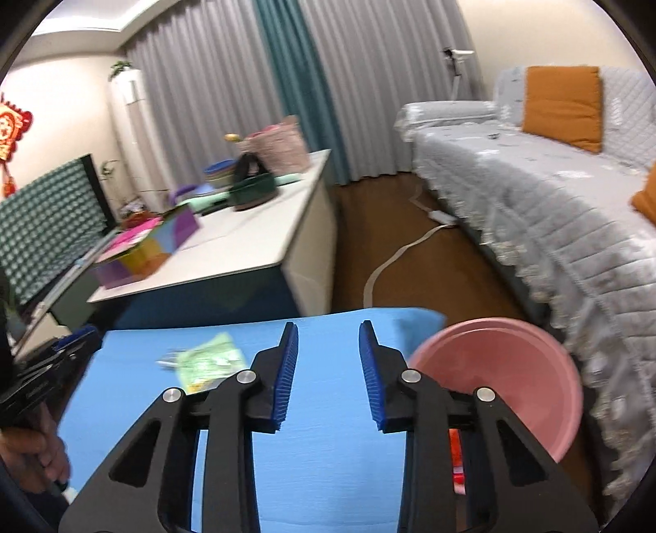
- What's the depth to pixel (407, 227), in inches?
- about 46.0 in
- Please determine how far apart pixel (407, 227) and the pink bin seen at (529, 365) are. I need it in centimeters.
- about 97.3 cm
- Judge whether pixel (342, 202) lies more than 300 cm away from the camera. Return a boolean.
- false
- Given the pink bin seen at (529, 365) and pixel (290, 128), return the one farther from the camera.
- pixel (290, 128)
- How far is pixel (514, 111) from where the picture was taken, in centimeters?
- about 95.6 cm
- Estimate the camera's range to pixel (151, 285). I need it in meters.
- about 0.379 m
